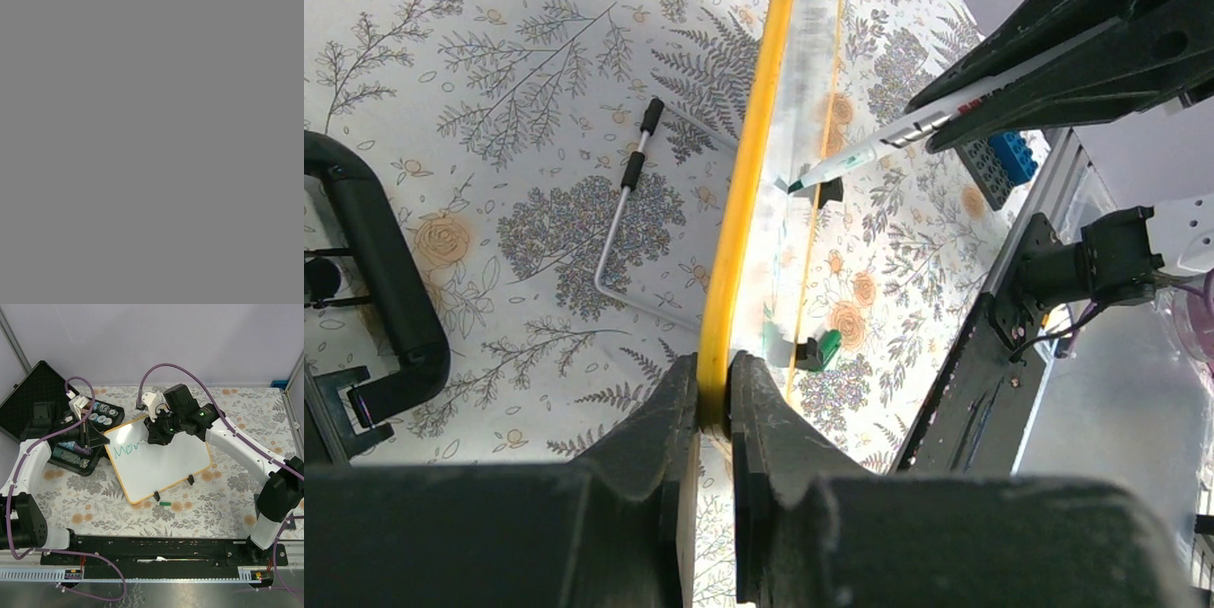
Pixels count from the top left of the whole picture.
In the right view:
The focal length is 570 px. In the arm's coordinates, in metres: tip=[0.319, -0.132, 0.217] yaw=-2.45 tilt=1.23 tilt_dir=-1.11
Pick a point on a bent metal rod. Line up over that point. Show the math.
Bent metal rod: pixel (623, 201)
Spot straight below the gripper: (528, 419)
Offset right in the image ≈ 0.045 m
Offset up in the image ≈ 0.143 m
Image right, in the arm's axes = (cos(yaw), sin(yaw)) = (cos(-2.45), sin(-2.45)) = (-0.770, -0.638)
Image up, in the arm's axes = (-sin(yaw), cos(yaw)) = (0.638, -0.770)
Move = offset right × image right + offset up × image up = 0.045 × (-0.770, -0.638) + 0.143 × (0.638, -0.770) = (0.057, -0.139) m
Target = tip + move = (0.319, -0.132) + (0.057, -0.139) = (0.376, -0.271) m
Length of the move = √(0.057² + (-0.139)²) = 0.150 m
Lined up to begin with (within 0.02 m)? 0.150 ≥ 0.02, so no
